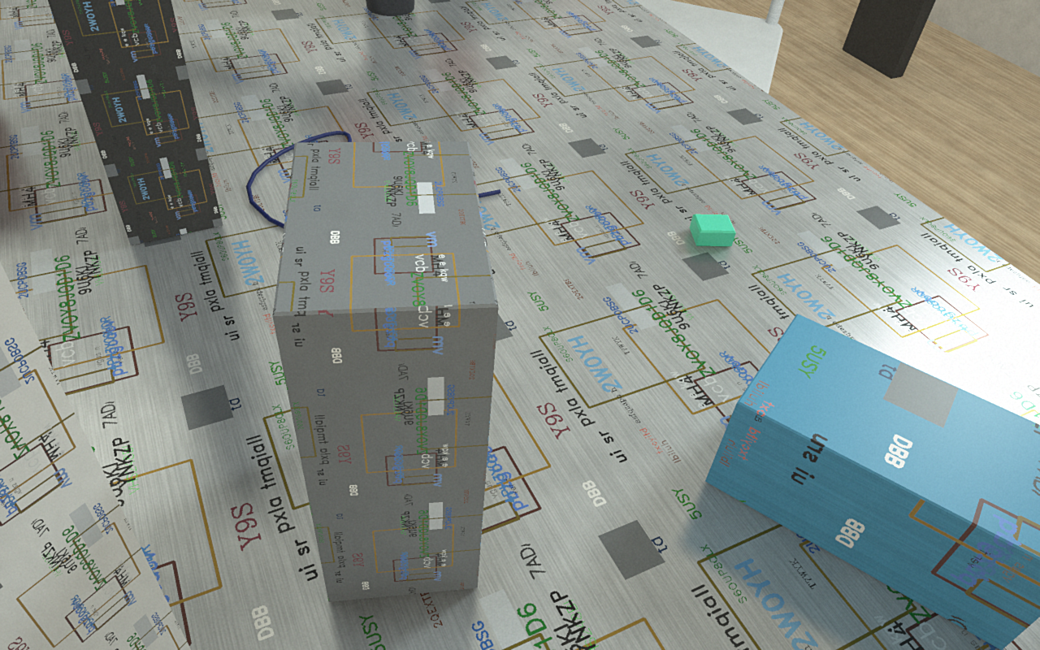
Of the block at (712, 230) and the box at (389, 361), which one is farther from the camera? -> The block
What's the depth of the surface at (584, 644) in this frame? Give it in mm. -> 316mm
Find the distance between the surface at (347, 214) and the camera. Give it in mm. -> 244mm
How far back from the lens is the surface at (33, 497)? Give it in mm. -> 180mm
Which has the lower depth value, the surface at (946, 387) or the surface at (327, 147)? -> The surface at (327, 147)
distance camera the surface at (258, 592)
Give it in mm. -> 322mm
